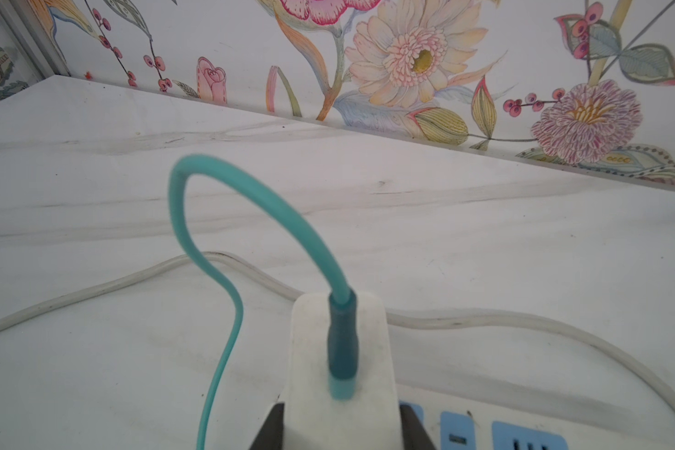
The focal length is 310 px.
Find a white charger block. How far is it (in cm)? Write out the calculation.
Pixel: (341, 442)
Opposite edges: (285, 401), (397, 399)
Span in the image = √((397 - 285)² + (401 - 399)²) = 112 px
True span ≈ 3.0 cm
Distance from the camera = focal length · true span / span in the image = 310 · 3.0 / 112 = 8.3 cm
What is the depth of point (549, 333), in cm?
20.8
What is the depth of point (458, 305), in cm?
22.0
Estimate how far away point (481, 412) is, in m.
0.150
